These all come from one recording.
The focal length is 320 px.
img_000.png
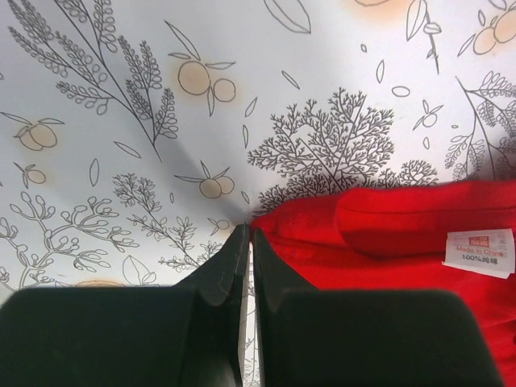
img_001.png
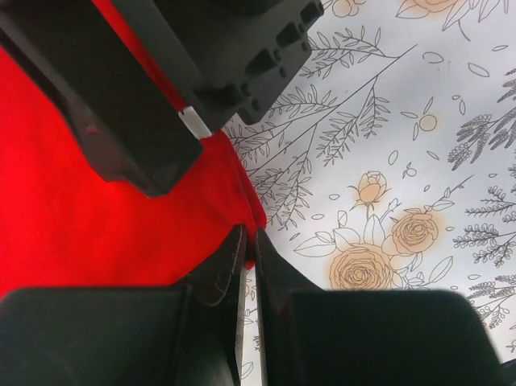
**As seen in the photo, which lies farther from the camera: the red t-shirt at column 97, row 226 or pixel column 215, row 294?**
the red t-shirt at column 97, row 226

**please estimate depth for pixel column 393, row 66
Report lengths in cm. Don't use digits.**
seventeen centimetres

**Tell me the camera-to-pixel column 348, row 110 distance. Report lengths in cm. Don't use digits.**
seventeen centimetres

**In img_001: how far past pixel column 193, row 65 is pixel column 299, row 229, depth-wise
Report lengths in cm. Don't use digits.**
thirteen centimetres

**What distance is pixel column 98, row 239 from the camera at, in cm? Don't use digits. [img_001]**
eighteen centimetres

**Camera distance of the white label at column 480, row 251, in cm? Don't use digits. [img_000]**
fourteen centimetres

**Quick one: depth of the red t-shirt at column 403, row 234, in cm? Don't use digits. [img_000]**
fifteen centimetres

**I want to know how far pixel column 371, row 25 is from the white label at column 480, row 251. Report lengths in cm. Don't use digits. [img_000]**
eleven centimetres

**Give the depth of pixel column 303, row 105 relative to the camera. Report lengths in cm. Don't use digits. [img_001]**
eighteen centimetres

